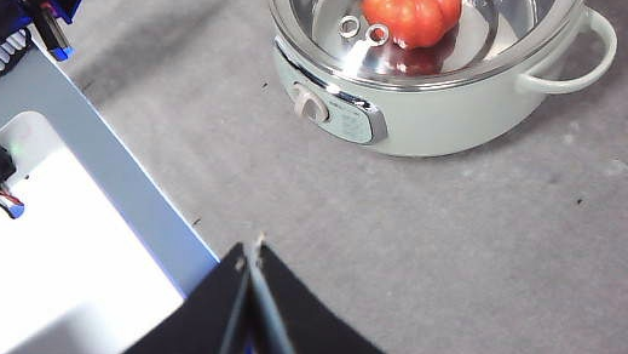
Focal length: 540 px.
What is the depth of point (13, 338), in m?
0.521
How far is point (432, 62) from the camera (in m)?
0.479
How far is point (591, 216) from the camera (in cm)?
43.5
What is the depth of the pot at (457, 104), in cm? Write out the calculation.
Real span: about 23.0 cm
Edges: (270, 9), (594, 9)
Apparent span = 594 - 270 = 324 px
Depth = focal length * real span / apparent span = 540 * 23.0 / 324 = 38.3 cm
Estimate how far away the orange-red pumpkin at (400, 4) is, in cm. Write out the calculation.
Real span: about 8.2 cm
Edges: (359, 4), (461, 4)
Apparent span = 461 - 359 = 102 px
Depth = focal length * real span / apparent span = 540 * 8.2 / 102 = 43.4 cm
